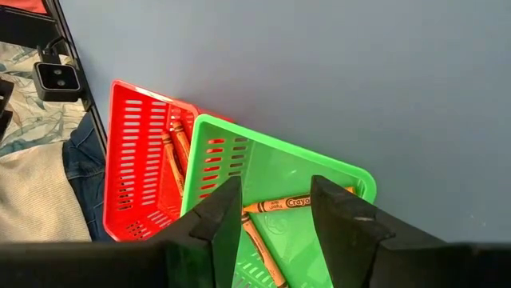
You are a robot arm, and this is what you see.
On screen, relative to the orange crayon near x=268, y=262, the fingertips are higher.
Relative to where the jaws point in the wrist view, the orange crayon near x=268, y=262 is 10.5 centimeters down.
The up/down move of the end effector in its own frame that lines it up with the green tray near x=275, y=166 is 3.3 centimeters down.
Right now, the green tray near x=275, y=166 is 9.4 centimeters from the gripper tips.
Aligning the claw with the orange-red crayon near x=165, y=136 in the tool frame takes 10.2 centimeters to the left and 3.2 centimeters down.
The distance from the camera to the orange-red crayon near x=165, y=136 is 26.7 centimeters.
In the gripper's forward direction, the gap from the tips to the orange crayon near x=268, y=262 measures 6.3 centimeters.
